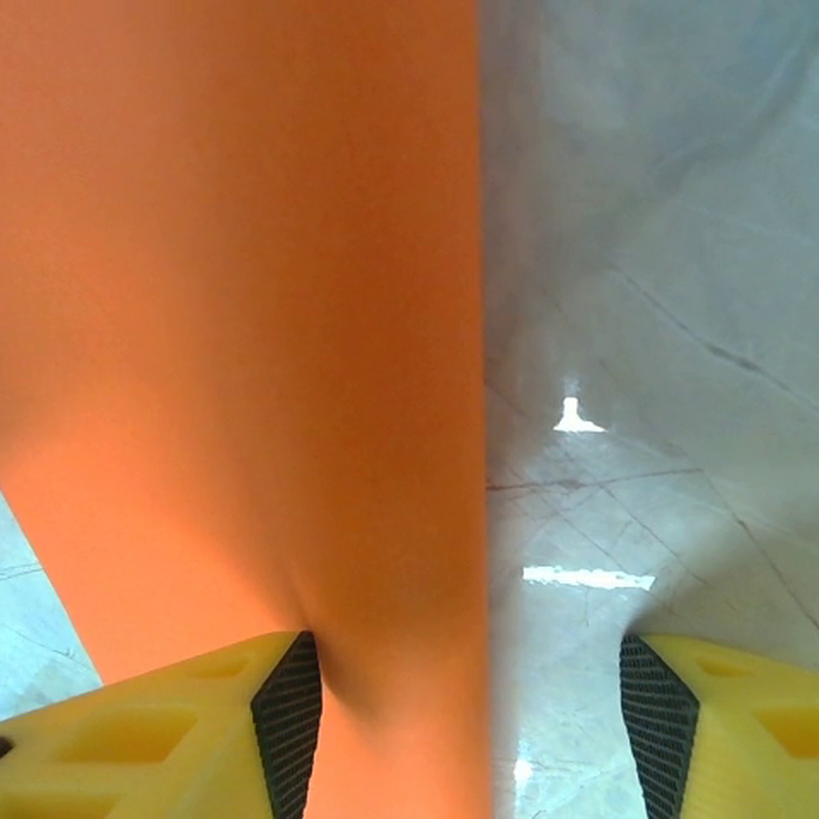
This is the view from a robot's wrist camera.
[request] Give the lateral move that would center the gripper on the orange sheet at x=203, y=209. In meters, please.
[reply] left by 0.029
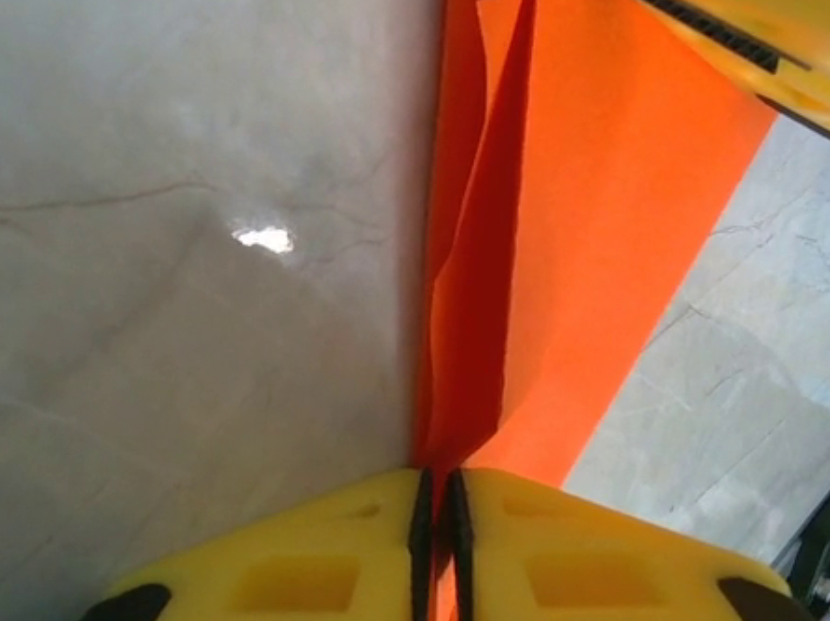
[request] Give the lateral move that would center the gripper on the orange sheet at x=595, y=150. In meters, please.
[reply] right by 0.020
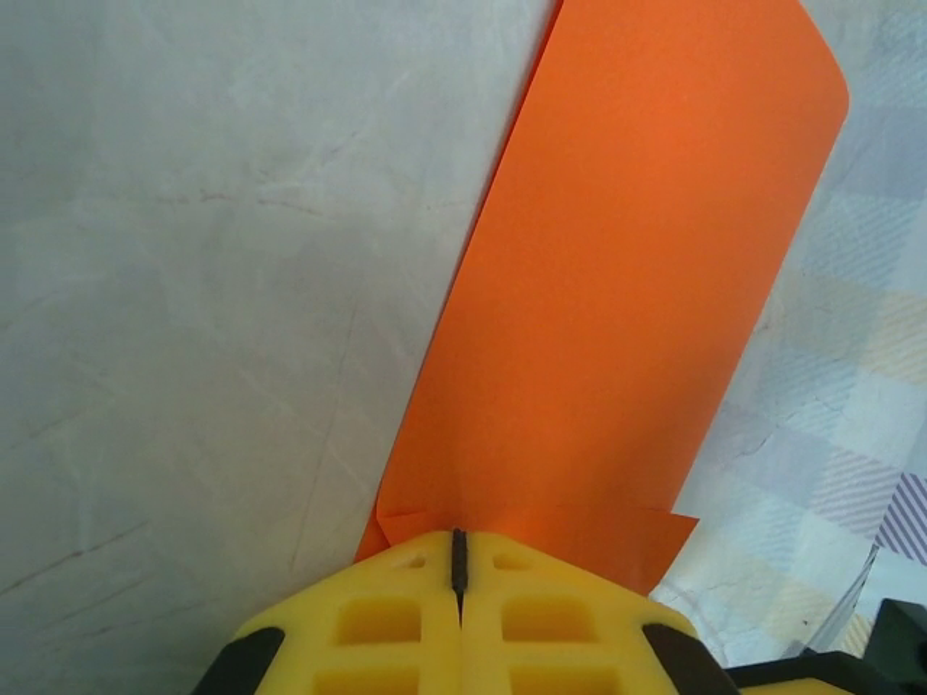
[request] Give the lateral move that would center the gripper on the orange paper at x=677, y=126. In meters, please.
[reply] right by 0.038
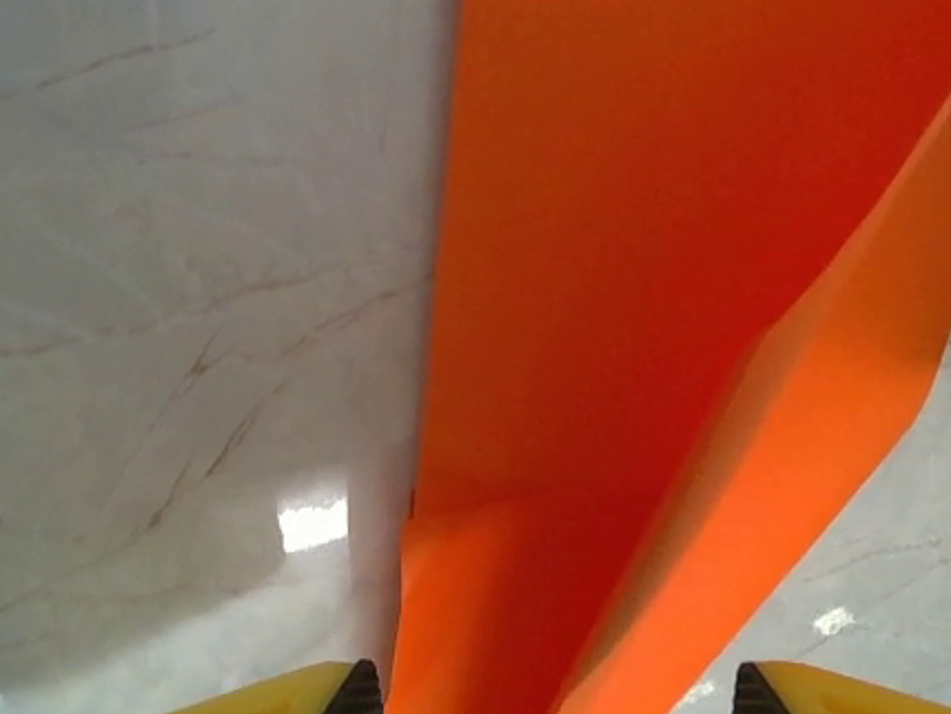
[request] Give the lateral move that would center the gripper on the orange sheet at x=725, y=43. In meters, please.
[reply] right by 0.023
